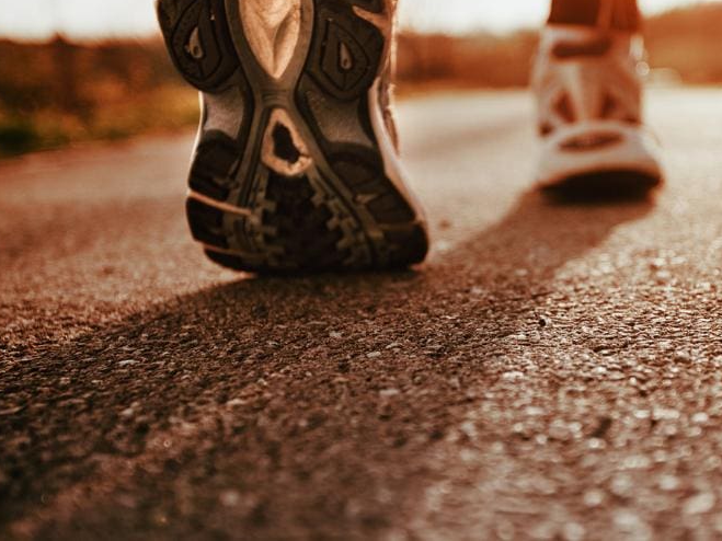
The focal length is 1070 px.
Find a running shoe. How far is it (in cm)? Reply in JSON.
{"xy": [592, 113], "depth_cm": 64.7}
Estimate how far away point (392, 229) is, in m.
0.429
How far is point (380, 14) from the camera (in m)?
0.411
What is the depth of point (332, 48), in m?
0.414
